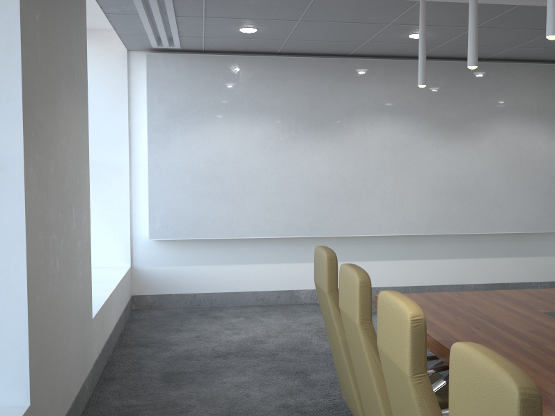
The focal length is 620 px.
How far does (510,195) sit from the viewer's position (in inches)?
349

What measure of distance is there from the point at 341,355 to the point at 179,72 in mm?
5345

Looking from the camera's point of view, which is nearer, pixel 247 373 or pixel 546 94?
pixel 247 373

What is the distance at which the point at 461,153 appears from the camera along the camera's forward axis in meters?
8.74

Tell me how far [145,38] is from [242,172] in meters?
2.12

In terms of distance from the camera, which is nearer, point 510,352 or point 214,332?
point 510,352

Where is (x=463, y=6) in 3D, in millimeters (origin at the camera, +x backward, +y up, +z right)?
(-5930, 1964, 1811)

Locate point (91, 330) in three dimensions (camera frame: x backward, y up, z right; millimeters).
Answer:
(-5470, -1072, -1620)

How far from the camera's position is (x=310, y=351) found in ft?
21.4

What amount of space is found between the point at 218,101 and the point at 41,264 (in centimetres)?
486

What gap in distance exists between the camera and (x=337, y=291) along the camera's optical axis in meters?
3.90

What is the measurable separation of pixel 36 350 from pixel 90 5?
15.0 feet

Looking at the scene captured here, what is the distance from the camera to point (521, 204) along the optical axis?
890cm

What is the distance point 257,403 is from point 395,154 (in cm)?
461

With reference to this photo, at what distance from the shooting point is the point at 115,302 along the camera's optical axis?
6.94 meters

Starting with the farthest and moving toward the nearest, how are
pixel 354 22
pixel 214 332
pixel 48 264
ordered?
1. pixel 214 332
2. pixel 354 22
3. pixel 48 264

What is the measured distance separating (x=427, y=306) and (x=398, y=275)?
14.5ft

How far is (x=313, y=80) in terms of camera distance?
8.42 meters

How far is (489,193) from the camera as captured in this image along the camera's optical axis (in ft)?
29.0

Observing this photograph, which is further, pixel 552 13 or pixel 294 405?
pixel 294 405

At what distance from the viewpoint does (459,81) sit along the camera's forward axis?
867 cm

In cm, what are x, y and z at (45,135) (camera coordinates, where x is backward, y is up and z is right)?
(-393, 46, -145)

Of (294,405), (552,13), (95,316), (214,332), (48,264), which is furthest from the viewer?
(214,332)
